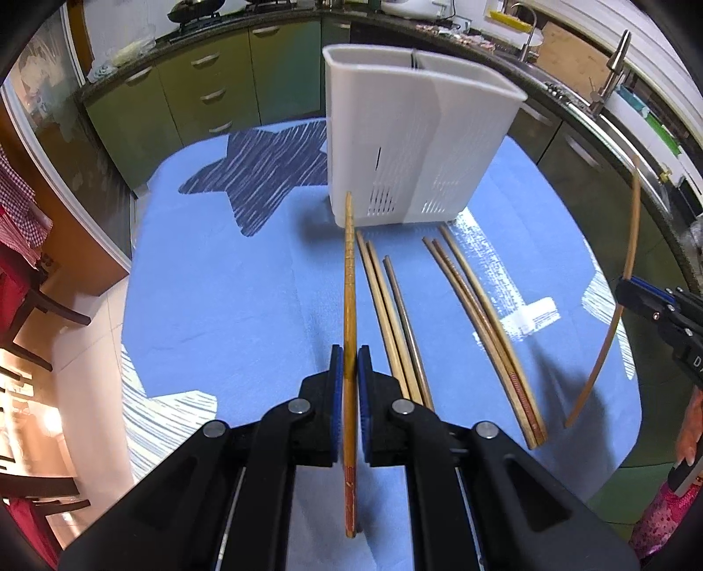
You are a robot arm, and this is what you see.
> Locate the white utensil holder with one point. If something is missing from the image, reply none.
(x=413, y=139)
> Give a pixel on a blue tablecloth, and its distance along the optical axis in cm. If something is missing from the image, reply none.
(x=219, y=284), 22 centimeters
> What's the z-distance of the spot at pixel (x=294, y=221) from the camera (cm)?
26 centimeters.
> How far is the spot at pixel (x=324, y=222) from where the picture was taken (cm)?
26 centimeters.
